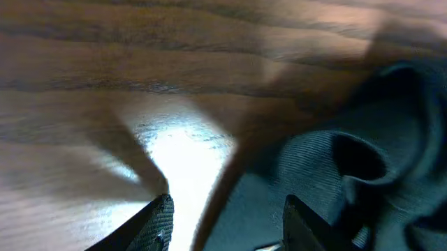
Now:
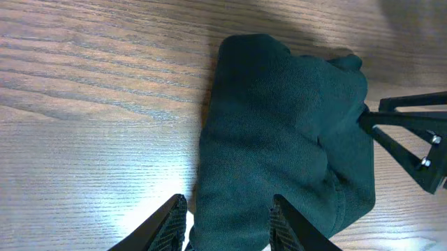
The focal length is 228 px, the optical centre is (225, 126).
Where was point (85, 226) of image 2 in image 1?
out of view
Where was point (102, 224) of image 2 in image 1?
out of view
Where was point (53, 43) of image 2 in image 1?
out of view
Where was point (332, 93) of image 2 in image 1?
out of view
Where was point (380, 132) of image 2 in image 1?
moved
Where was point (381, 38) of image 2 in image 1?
out of view
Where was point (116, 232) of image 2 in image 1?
out of view
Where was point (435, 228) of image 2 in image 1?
out of view
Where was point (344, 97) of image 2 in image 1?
out of view
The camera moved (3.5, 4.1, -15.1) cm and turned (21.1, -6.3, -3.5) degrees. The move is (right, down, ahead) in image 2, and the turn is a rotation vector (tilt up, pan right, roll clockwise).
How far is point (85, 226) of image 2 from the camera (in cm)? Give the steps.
In image 1: out of view, so can't triangulate
Depth ≈ 22.4 cm
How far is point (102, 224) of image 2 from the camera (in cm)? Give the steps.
In image 1: out of view, so can't triangulate
Depth ≈ 22.7 cm
